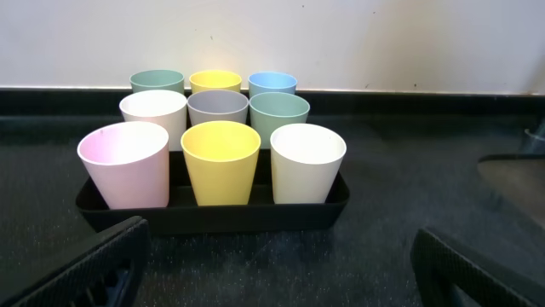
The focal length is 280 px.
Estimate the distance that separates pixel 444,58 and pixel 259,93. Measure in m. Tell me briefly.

Around 0.373 metres, point to point.

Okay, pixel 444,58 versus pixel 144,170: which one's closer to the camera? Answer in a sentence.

It looks like pixel 144,170 is nearer.

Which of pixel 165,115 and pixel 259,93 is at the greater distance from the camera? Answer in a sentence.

Pixel 259,93 is the farther one.

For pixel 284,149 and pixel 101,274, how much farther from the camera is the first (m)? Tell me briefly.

Just about 0.224 metres.

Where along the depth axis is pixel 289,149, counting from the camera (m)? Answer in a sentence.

It's about 0.297 metres away.

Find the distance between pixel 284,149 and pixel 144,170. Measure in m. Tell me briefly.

0.139 metres or so.

